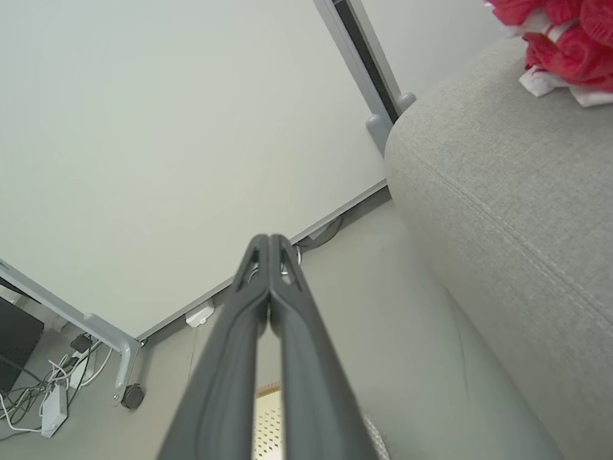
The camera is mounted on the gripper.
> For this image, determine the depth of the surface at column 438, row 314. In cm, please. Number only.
59.5
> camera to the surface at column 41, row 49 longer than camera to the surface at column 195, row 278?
Nope.
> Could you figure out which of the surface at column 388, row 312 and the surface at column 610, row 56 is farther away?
surface at column 388, row 312
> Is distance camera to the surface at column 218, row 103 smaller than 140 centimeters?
Yep.
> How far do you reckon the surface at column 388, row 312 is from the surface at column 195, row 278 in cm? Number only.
53.0
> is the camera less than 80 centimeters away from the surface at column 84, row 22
Yep.
